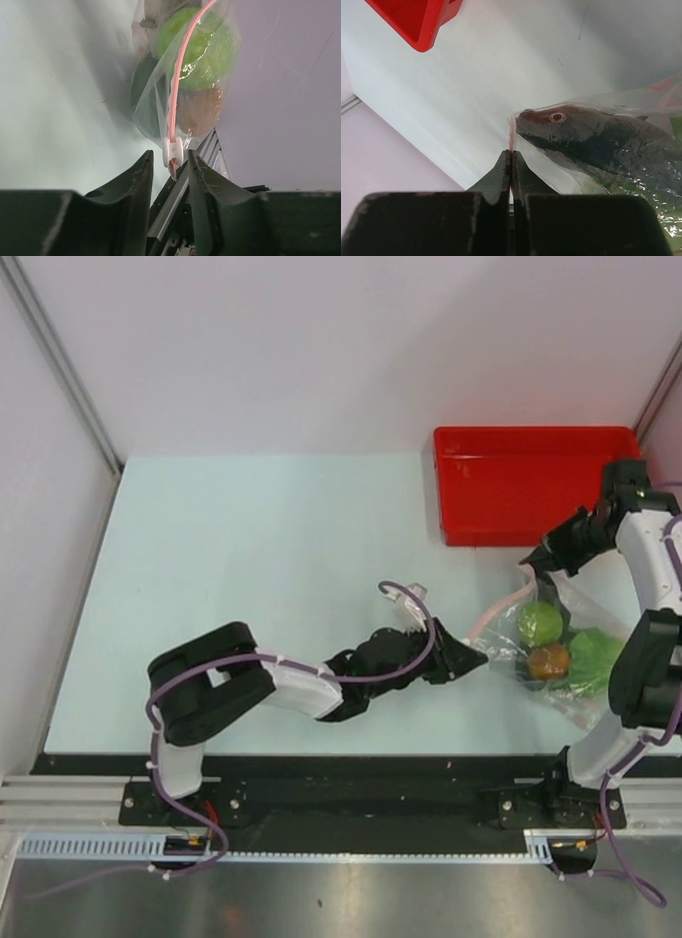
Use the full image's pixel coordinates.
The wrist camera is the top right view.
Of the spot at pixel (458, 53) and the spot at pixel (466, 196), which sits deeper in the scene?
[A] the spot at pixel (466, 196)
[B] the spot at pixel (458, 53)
B
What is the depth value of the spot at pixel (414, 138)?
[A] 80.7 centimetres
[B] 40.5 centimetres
A
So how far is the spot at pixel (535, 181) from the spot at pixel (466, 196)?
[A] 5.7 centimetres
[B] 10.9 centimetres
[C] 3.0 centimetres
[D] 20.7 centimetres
A
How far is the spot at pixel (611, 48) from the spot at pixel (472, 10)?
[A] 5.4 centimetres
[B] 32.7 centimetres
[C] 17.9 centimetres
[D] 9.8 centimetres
C
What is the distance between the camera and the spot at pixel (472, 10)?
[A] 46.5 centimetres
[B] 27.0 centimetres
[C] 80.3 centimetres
B
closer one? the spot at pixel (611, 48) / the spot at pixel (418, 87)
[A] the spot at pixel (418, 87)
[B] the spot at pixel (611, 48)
B
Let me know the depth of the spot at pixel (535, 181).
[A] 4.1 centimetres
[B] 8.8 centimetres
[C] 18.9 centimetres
B
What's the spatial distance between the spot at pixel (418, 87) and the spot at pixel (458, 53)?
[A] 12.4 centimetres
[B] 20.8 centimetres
B
